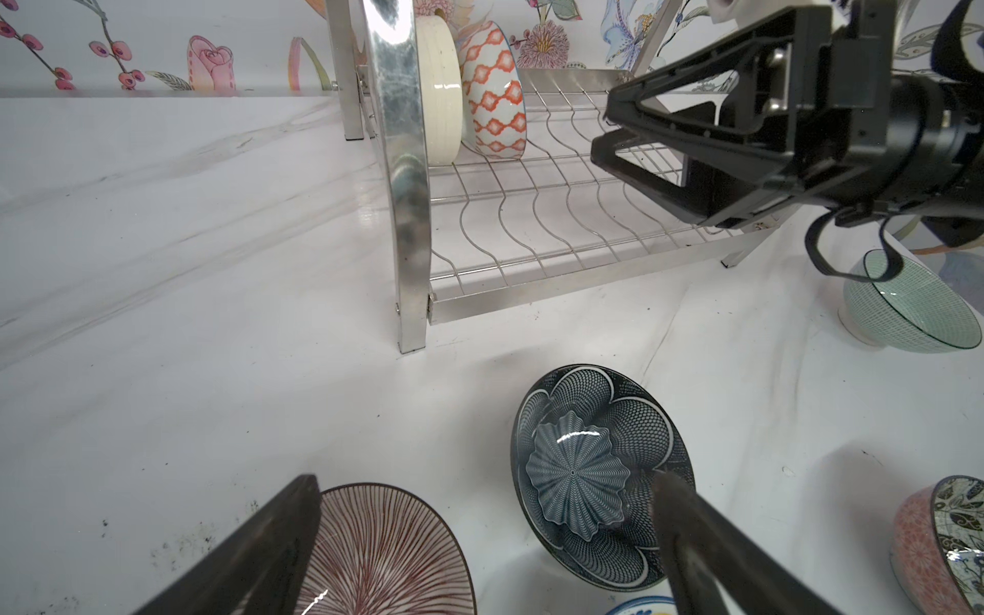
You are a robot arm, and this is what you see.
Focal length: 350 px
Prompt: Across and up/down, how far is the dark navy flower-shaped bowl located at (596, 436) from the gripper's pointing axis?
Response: right by 8.3 cm and down by 11.1 cm

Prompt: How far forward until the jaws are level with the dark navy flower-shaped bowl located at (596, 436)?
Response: ~12.3 cm

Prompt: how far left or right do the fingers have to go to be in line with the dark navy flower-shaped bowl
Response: right by 8.3 cm

